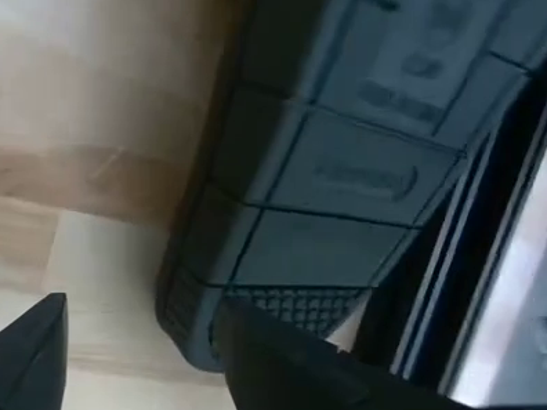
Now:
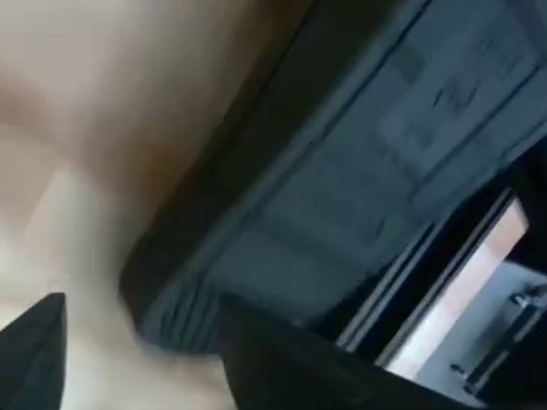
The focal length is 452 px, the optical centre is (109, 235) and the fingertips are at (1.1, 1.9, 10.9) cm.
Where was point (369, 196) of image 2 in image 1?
[390, 150]
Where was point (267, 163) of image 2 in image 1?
[265, 148]
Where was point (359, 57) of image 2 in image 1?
[325, 14]
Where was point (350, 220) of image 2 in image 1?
[374, 178]
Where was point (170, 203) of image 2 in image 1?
[180, 216]
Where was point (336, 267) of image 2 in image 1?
[374, 236]
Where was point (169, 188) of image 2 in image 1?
[176, 202]
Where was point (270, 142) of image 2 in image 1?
[261, 126]
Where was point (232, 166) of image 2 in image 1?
[232, 160]
